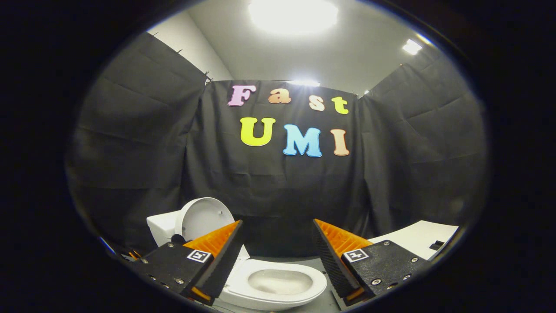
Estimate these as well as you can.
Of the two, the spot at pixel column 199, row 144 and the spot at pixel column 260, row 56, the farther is the spot at pixel column 260, row 56.
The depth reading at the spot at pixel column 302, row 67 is 2.23 m.
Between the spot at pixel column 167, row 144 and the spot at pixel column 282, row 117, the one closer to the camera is the spot at pixel column 167, row 144.
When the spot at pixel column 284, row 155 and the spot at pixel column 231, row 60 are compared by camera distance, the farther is the spot at pixel column 231, row 60.
